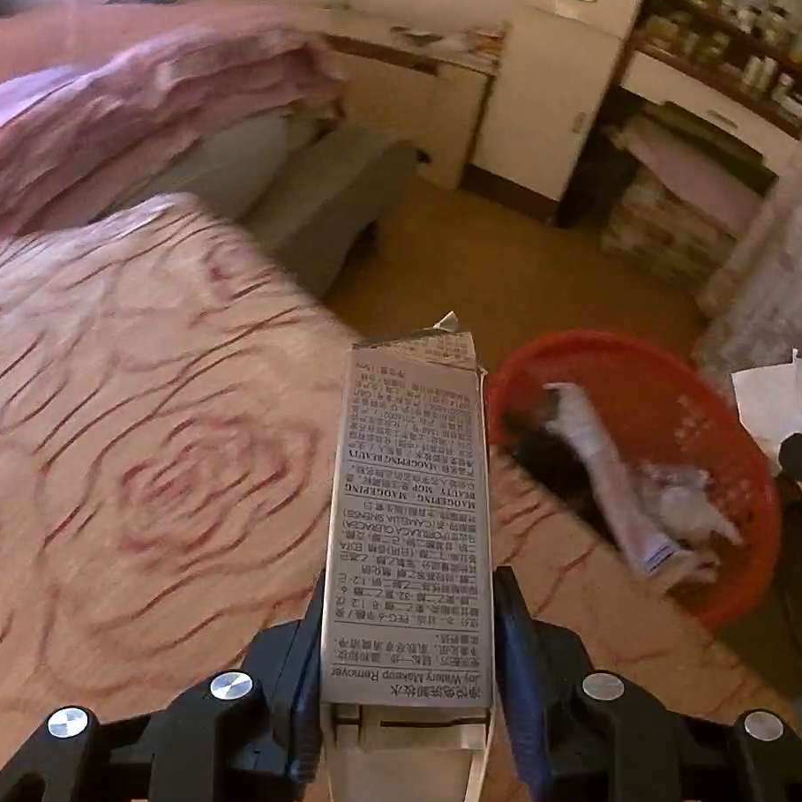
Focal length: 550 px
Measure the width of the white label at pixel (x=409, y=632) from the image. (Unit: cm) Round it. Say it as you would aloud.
three centimetres

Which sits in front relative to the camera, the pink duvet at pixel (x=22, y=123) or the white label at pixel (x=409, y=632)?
the white label

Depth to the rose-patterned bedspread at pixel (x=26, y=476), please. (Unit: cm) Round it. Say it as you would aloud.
seventeen centimetres

